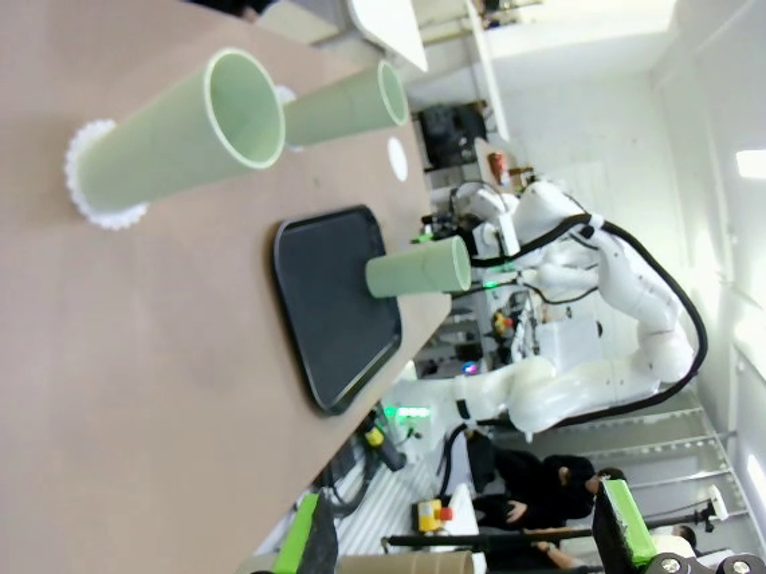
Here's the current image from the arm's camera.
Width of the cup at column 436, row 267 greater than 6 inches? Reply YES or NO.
NO
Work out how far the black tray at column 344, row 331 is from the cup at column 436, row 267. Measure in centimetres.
17.2 centimetres
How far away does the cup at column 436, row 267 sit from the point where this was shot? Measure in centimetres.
74.9 centimetres
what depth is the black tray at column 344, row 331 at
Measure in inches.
28.1 inches
